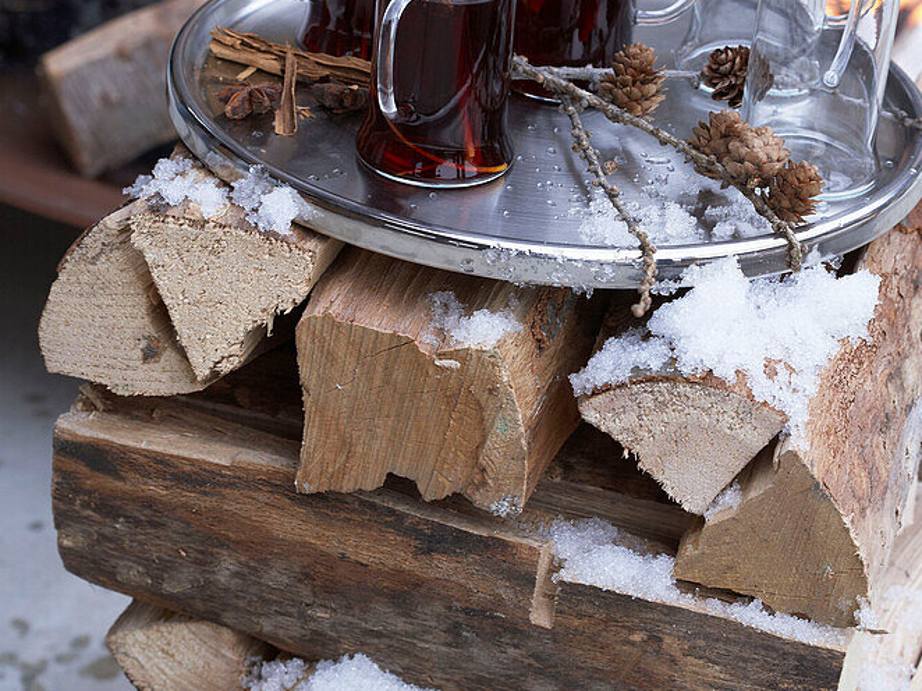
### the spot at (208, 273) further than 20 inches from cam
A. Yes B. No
A. Yes

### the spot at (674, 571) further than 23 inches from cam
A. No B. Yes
B. Yes

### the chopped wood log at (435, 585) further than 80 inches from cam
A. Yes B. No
B. No

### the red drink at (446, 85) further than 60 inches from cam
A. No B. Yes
A. No

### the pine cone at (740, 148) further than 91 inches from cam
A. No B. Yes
A. No

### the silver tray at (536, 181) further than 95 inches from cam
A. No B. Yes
A. No

